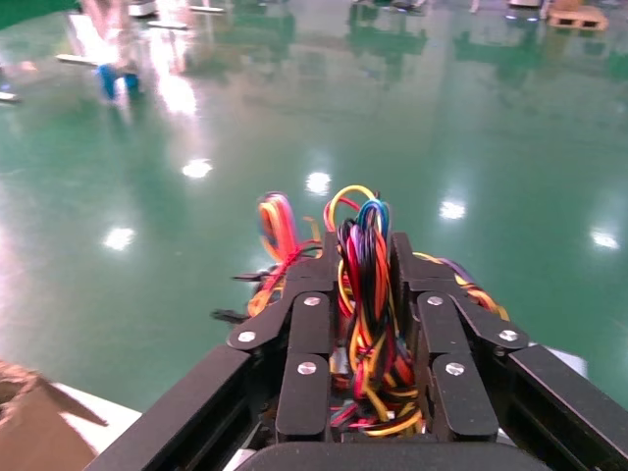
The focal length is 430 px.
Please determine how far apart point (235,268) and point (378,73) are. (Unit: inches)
about 105.4 inches
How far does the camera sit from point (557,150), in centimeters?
about 258.9 centimeters
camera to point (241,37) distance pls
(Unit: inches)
about 180.6 inches
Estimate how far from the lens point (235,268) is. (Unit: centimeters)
about 178.6 centimeters
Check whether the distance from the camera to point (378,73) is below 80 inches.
no
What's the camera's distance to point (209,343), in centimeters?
about 150.0 centimeters
